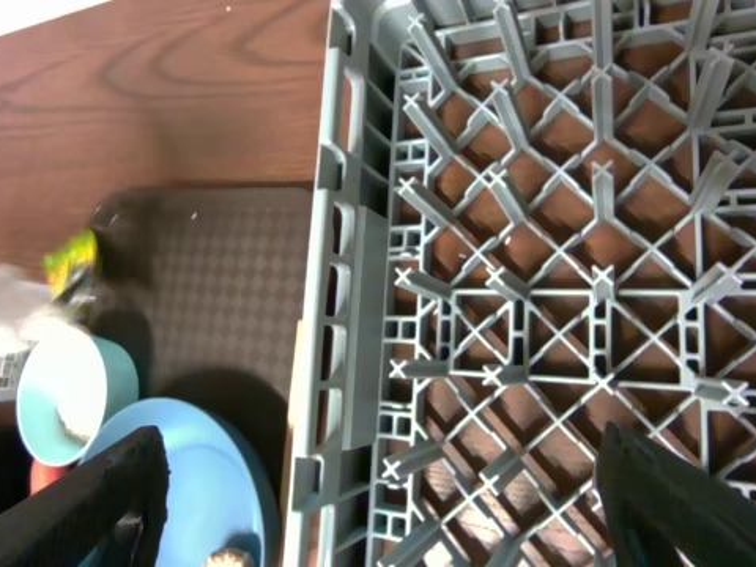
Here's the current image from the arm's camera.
pointing at the plate @ <222, 503>: required horizontal and vertical move
5.3 inches left, 10.5 inches down

how much further does the gripper need to advance to be level with the plate @ <222, 503>
9.0 inches

